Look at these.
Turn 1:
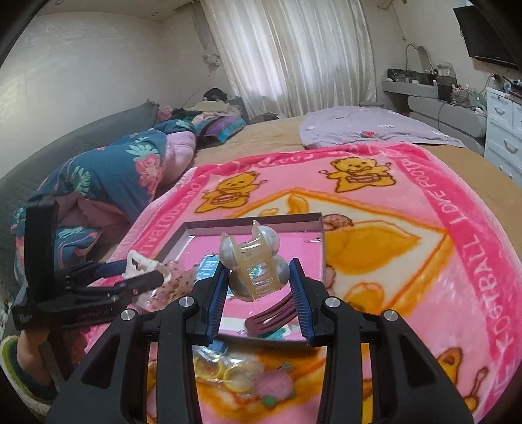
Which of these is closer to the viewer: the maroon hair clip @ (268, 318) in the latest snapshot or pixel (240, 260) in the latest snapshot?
pixel (240, 260) in the latest snapshot
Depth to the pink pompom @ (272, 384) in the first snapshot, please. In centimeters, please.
13.9
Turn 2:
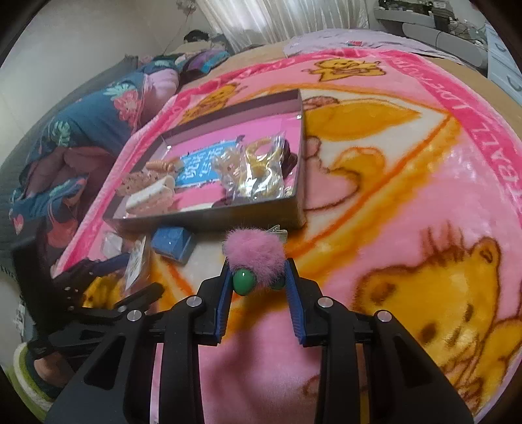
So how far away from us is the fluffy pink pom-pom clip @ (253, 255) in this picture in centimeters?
10.8
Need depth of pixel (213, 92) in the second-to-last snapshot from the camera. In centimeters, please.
234.5
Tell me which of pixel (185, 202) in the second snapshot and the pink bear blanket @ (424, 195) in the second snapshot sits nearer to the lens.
pink bear blanket @ (424, 195) in the second snapshot
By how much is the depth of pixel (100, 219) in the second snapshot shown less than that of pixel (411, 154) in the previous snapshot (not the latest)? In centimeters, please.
13.9
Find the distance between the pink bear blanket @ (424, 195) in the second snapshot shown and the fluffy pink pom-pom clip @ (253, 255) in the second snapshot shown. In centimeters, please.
15.7
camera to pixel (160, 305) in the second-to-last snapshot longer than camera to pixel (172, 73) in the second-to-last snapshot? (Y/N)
N
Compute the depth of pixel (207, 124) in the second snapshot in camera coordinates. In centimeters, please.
34.0
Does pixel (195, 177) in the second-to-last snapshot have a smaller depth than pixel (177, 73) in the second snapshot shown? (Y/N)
Y
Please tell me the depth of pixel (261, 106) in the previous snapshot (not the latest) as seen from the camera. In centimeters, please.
247.8
